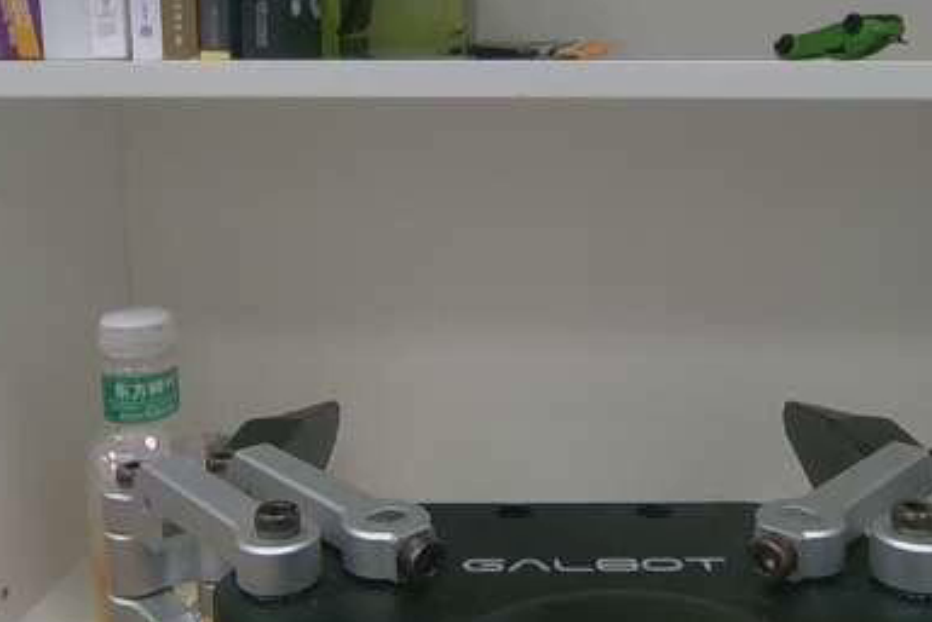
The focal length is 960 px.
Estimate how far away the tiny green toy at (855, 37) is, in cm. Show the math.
Real size ≈ 7.6 cm
Opposite edges: (780, 37), (904, 37)
Size in the image = 904 − 780 = 124 px
Distance from the camera = focal length × real size / size in the image = 960 × 7.6 / 124 = 58.8 cm
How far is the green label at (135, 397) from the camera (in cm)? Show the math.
Real size ≈ 4.0 cm
Opposite edges: (102, 401), (177, 394)
Size in the image = √((177 − 102)² + (401 − 394)²) = 75 px
Distance from the camera = focal length × real size / size in the image = 960 × 4.0 / 75 = 51.2 cm
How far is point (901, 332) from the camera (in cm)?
72.1
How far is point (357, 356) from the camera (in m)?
0.746
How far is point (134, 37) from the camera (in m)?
0.527
